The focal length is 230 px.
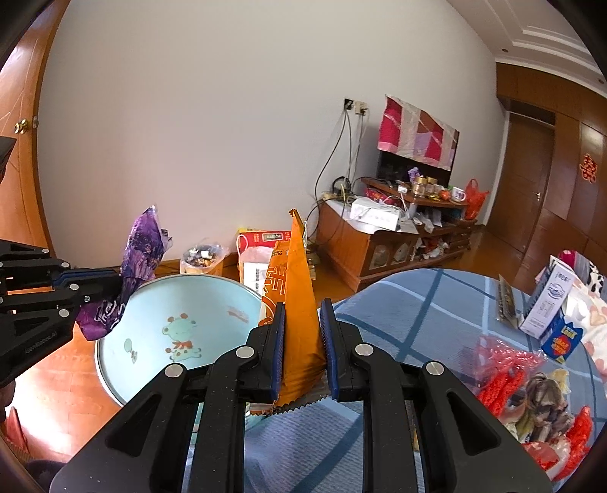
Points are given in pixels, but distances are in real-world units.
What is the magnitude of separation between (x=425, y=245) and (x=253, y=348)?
5.512ft

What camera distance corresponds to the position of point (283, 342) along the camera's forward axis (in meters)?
0.096

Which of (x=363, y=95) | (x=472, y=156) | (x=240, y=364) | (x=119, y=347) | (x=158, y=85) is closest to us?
(x=240, y=364)

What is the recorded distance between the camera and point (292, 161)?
1.299 metres

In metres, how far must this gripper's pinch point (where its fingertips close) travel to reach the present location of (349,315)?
0.151

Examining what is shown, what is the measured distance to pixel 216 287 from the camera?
315 millimetres

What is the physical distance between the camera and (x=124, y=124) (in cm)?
78.9

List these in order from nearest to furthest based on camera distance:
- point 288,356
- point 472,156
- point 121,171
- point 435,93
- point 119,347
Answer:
point 288,356
point 119,347
point 121,171
point 435,93
point 472,156

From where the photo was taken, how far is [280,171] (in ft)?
4.254

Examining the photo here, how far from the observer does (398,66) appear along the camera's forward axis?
122.6 centimetres

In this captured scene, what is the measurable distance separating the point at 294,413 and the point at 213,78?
4.287 ft

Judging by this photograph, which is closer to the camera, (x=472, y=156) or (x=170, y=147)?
(x=170, y=147)

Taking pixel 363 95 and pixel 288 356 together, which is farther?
pixel 363 95

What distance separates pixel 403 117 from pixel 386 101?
0.184 metres

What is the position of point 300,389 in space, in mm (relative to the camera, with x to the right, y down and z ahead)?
(0, 58, 84)

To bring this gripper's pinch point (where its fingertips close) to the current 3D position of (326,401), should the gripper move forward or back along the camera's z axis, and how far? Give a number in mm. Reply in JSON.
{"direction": "forward", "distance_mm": 33}

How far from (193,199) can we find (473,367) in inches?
51.42

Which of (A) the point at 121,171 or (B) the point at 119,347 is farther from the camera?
(A) the point at 121,171

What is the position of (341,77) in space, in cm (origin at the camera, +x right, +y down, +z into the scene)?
(25.6, -105.8, 114.4)

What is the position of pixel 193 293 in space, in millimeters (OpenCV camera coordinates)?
(-156, 65, 315)

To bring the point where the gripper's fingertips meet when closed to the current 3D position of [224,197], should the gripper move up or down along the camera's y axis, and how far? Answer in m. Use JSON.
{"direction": "up", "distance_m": 0.324}

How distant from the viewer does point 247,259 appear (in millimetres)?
1041

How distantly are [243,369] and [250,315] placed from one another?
25.0 centimetres

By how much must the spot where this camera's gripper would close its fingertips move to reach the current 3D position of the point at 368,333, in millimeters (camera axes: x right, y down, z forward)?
(73, 56, 108)

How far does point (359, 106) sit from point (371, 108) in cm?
11.1

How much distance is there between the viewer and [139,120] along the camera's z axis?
2.698 ft

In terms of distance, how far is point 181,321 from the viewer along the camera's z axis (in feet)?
1.071
